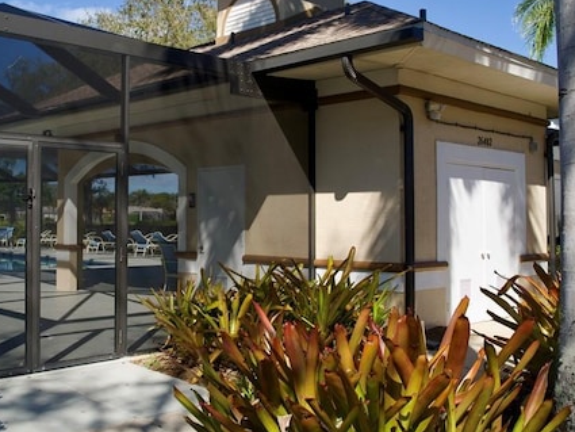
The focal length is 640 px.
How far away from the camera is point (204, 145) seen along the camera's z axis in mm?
8762

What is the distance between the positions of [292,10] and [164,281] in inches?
231

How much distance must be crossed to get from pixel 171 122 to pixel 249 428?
18.9ft

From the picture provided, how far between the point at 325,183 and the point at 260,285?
236 centimetres

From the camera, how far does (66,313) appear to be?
22.0 ft

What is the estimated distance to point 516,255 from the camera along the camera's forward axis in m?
10.1

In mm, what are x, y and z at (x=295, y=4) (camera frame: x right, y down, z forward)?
(144, -3840, 11567)

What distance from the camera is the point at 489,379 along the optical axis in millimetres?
2668

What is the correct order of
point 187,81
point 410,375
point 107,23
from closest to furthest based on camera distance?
point 410,375
point 187,81
point 107,23

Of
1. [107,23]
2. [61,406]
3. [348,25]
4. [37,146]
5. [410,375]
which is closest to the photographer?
[410,375]

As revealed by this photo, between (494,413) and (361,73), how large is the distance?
5.92 metres

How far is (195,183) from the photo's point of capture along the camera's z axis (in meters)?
8.92

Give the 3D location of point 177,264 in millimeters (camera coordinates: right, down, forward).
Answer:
(-1517, 672, 8794)

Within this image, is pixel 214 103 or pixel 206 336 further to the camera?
pixel 214 103

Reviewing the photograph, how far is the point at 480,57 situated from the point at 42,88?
4.85m

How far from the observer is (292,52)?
7585 millimetres

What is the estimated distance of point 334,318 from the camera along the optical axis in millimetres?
6249

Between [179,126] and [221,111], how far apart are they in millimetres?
583

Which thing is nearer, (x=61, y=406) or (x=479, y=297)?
(x=61, y=406)

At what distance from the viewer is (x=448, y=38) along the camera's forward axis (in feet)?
22.3

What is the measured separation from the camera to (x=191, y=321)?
653cm

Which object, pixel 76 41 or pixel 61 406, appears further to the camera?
pixel 76 41

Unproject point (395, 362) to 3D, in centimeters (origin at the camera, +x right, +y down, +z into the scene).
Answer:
(43, 58, 261)
